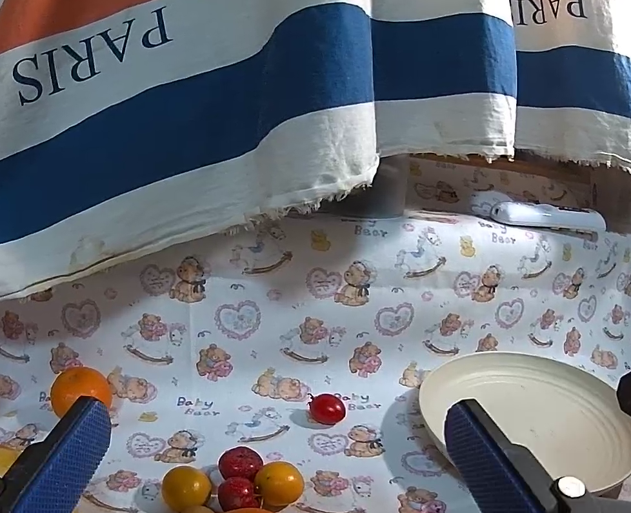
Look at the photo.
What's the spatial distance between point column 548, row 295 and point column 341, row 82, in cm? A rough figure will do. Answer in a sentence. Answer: The 3D distance between point column 548, row 295 and point column 341, row 82 comes to 31 centimeters.
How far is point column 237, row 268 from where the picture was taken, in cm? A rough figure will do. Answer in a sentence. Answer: The estimated depth of point column 237, row 268 from the camera is 30 centimeters.
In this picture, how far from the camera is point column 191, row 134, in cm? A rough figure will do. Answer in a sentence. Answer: Looking through the camera, point column 191, row 134 is about 24 centimeters away.
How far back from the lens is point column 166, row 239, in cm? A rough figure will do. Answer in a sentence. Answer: In this image, the depth of point column 166, row 239 is roughly 25 centimeters.
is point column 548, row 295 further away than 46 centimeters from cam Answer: No.
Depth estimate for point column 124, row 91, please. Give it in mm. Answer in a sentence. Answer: The distance from the camera to point column 124, row 91 is 230 millimeters.
